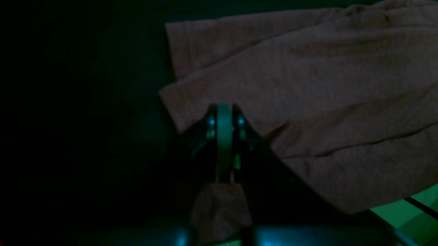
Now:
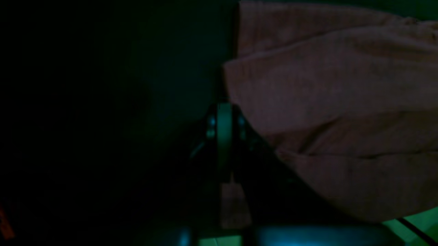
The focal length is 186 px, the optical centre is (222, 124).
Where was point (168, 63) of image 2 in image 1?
[108, 95]
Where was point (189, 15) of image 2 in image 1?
[119, 46]
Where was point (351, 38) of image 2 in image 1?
[287, 43]
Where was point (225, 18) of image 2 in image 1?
[156, 43]
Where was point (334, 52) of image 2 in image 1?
[272, 59]
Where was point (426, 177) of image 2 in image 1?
[387, 164]
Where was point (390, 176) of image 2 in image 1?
[350, 169]
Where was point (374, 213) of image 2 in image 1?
[339, 207]
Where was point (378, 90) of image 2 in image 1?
[323, 89]
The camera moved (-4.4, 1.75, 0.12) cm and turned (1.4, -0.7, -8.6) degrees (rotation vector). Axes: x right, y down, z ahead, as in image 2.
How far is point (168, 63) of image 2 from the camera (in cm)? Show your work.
Match in image 1: (108, 95)
Lens distortion: small
Without the rotation = (108, 95) rotated by (-1.4, 0.7, 8.6) degrees = (117, 83)
Shift in x = 117 - 168 = -51 px
Pixels from centre = 117 - 222 = -105 px
Depth = (focal length * move right - pixels from centre * move ahead) / shift = (186 * (-4.4) - (-105) * 0.12) / (-51) = (-818.4 - (-12.6)) / (-51) = -805.8 / (-51) = 15.8 cm
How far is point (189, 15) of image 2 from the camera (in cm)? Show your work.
Match in image 1: (119, 46)
Lens distortion: small
Without the rotation = (119, 46) rotated by (-1.4, 0.7, 8.6) degrees = (135, 38)
Shift in x = 135 - 189 = -54 px
Pixels from centre = 135 - 222 = -87 px
Depth = (focal length * move right - pixels from centre * move ahead) / shift = (186 * (-4.4) - (-87) * 0.12) / (-54) = (-818.4 - (-10.44)) / (-54) = -807.96 / (-54) = 15.0 cm
